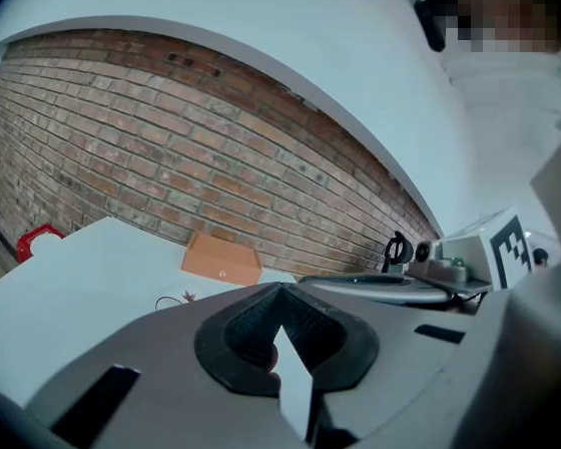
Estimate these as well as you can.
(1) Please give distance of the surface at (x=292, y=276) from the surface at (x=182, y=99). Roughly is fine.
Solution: about 80 centimetres
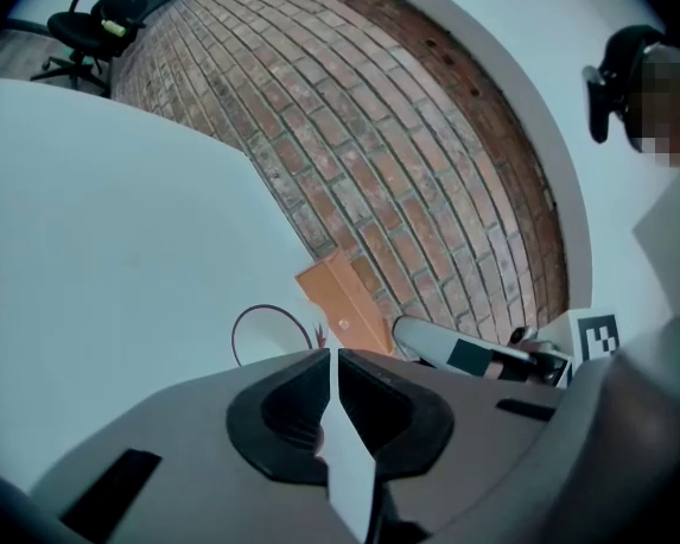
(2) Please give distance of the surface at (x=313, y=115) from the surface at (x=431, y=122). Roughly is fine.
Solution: about 28 centimetres
